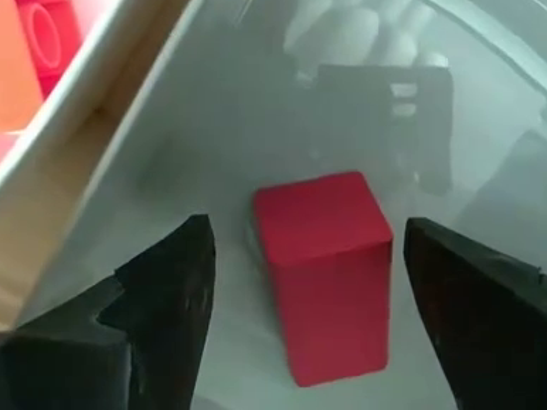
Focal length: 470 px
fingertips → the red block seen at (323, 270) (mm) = 9
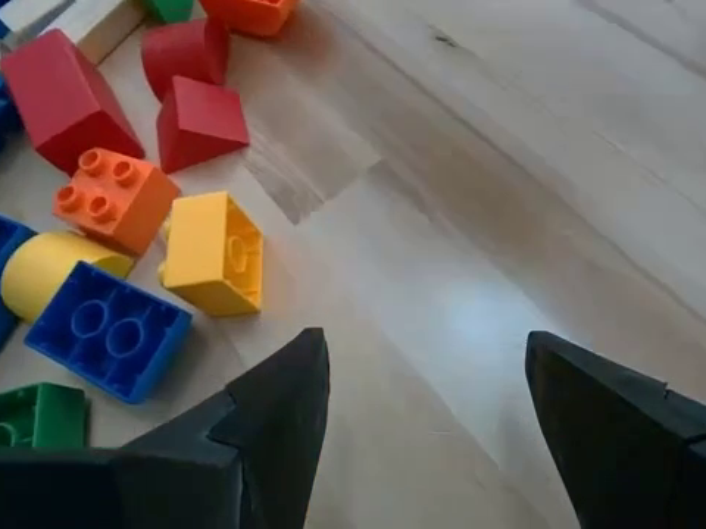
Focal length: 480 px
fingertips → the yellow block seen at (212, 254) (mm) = 79
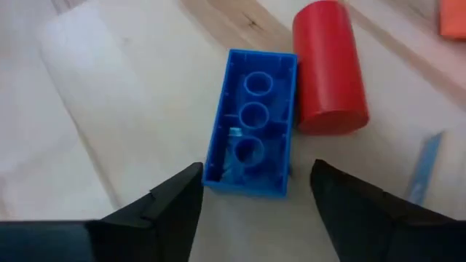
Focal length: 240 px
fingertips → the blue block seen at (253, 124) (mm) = 24
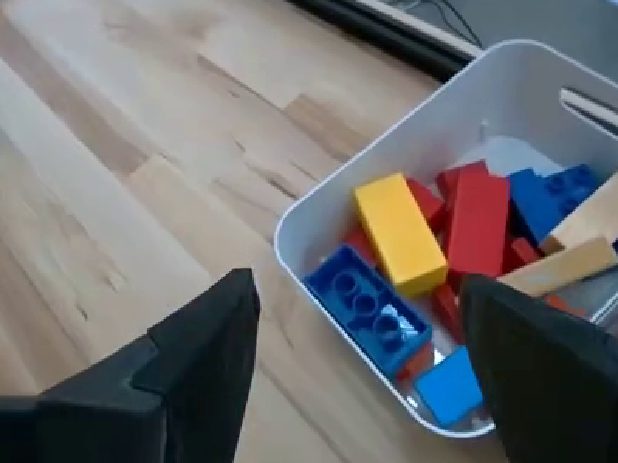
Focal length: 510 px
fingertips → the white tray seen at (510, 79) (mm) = 247
